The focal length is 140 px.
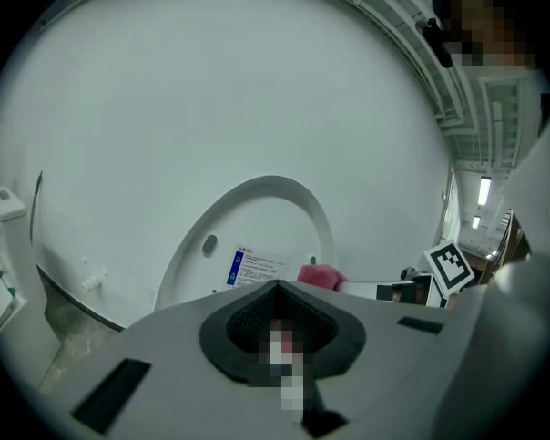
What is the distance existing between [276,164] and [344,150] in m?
0.313

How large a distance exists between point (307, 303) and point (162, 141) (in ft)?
1.623

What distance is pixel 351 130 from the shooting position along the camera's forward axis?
49.1cm

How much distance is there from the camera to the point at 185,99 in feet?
0.986

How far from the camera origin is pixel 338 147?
0.488 m

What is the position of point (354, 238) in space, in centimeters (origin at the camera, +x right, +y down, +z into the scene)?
(37.9, 8.8, 60.0)

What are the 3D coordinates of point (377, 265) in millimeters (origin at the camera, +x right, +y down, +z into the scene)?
(621, 280, 703)

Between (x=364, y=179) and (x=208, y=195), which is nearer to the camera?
(x=208, y=195)

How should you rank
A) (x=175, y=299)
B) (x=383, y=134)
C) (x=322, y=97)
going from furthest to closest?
(x=383, y=134)
(x=322, y=97)
(x=175, y=299)

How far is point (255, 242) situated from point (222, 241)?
7.3 centimetres

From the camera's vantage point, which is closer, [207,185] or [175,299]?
[175,299]

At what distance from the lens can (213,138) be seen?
349mm

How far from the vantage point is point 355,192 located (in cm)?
55.5

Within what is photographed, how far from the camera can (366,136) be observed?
1.708ft

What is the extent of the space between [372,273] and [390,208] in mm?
403

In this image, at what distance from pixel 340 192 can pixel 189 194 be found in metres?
0.543

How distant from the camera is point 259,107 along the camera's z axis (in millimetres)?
379

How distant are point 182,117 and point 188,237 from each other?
14.65 inches

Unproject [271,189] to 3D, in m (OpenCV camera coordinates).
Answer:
(-0.007, -0.073, 0.317)

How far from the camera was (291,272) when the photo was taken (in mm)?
350

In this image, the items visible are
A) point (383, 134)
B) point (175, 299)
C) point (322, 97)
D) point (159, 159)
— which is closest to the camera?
point (175, 299)

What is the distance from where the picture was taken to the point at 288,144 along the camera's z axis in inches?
17.00

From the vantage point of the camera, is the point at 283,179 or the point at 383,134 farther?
the point at 383,134
